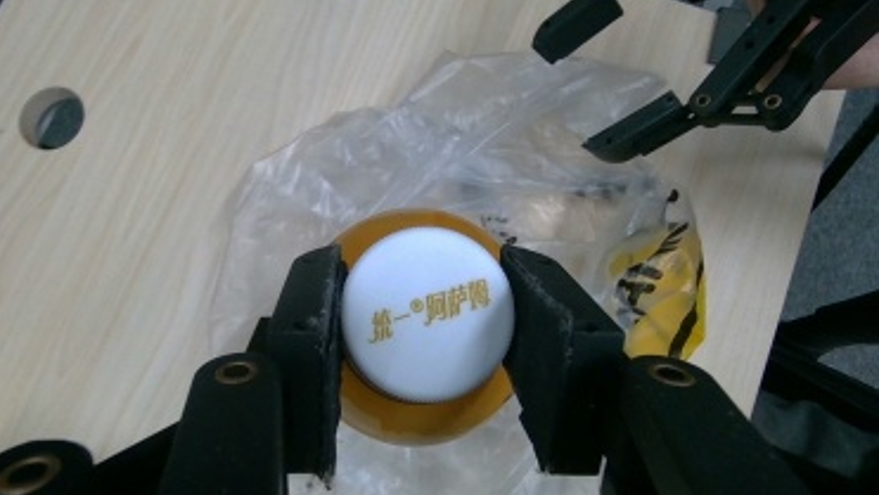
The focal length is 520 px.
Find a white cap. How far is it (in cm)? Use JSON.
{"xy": [427, 297], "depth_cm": 9.1}
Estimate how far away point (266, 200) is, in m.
0.302
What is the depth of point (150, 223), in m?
0.356
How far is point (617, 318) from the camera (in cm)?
28.7
